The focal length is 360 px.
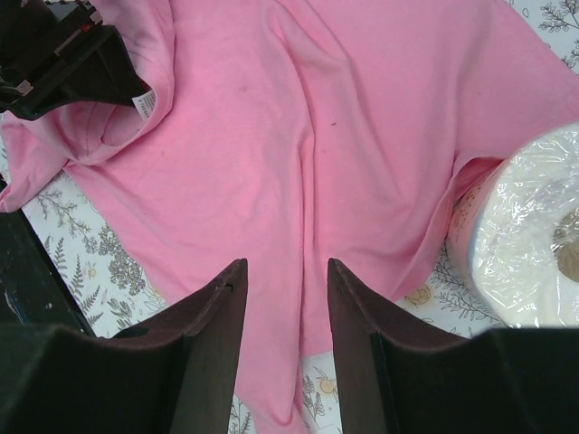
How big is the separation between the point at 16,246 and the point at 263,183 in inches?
12.42

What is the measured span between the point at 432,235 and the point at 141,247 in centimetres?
26.4

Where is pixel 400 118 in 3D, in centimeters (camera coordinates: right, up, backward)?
(8.6, 8.0, -27.6)

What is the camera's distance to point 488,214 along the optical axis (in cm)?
16.4

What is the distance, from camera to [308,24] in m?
0.295

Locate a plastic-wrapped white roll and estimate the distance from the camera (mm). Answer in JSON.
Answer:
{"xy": [525, 244], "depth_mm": 157}

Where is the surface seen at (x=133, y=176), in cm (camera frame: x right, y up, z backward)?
(-15.6, 4.4, -35.4)

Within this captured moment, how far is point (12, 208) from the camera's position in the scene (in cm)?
39.0

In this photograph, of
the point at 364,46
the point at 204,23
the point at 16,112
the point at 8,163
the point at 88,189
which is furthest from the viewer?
the point at 8,163

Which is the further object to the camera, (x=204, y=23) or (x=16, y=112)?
(x=204, y=23)

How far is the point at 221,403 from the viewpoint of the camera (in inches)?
3.71

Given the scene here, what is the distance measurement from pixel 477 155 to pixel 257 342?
0.218 metres

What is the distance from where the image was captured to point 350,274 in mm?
124

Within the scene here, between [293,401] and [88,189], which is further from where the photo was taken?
[88,189]

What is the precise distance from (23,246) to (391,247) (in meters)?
0.406

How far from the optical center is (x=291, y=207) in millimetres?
285

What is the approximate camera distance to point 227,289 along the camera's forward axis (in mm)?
106

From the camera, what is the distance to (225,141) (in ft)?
1.061
